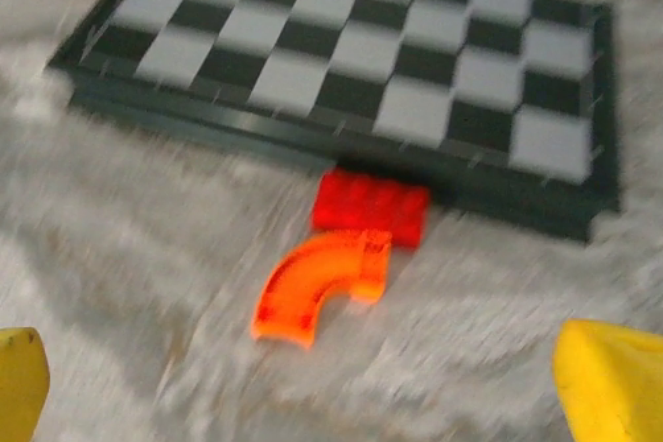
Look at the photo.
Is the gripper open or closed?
It is open.
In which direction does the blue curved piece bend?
The curved piece is orange, not blue, and it bends from the upper right down towards the lower left.
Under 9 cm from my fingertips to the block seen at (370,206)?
Nope.
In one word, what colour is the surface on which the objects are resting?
Grey
